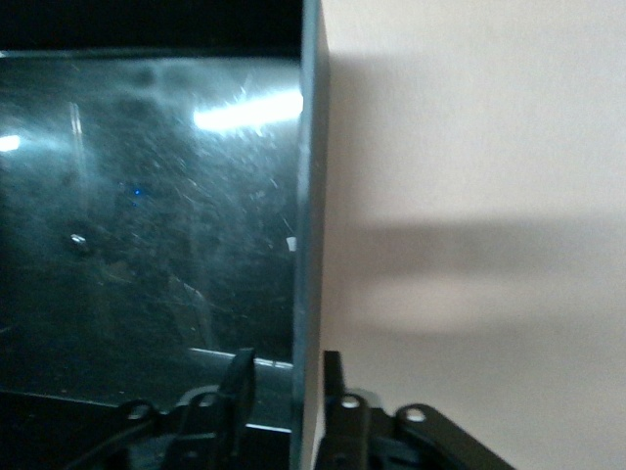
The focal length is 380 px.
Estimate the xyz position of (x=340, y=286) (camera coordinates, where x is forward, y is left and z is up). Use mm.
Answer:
(221, -15, -29)

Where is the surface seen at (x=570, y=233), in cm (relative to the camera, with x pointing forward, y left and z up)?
(19.7, -13.4, 0.2)

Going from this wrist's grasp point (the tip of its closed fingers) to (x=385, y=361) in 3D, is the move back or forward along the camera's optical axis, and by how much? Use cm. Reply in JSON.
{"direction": "forward", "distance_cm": 6.0}

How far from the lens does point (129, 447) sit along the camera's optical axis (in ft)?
0.329

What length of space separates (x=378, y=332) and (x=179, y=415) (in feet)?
0.432

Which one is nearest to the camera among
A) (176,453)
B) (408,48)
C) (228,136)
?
(176,453)

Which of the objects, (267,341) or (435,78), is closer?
(435,78)

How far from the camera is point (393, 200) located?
209 millimetres

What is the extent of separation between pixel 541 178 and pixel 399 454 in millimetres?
160

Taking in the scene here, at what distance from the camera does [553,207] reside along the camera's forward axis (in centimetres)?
19.7

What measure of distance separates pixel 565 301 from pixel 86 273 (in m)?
0.290

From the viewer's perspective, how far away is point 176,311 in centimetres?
24.2

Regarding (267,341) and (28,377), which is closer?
(267,341)

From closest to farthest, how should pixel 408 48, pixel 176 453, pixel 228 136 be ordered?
pixel 176 453 → pixel 408 48 → pixel 228 136

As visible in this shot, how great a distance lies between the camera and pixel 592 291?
0.200 meters

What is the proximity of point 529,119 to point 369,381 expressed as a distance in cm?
17.0

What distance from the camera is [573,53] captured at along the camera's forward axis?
0.605ft

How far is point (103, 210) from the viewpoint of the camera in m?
0.237

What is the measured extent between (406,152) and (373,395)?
0.444 ft

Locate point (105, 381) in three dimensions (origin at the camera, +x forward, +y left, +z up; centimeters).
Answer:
(25.9, 14.5, -10.0)

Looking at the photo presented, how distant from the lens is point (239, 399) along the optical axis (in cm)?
13.1

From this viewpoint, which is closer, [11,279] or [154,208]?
[154,208]

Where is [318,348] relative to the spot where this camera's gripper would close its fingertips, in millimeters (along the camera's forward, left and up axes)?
(50, -12, -3)

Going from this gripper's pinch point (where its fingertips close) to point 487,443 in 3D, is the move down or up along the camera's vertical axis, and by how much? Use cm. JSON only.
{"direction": "down", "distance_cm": 6.2}

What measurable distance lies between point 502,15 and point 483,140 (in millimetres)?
61

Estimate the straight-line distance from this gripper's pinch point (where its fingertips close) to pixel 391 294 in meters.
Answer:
0.081

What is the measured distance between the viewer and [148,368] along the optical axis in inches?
9.93
